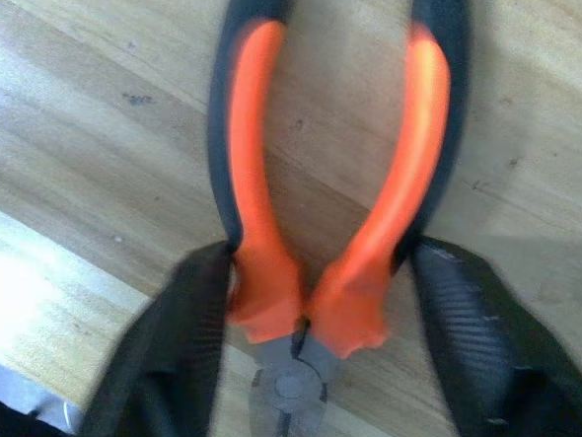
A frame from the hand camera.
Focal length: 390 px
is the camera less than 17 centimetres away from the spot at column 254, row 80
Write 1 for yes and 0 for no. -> 1
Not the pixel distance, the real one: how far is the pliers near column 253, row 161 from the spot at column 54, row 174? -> Best guess: 6.1 centimetres.
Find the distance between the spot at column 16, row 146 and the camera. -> That's 10.7 centimetres.
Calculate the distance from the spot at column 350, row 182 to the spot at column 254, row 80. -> My estimate is 3.4 centimetres.
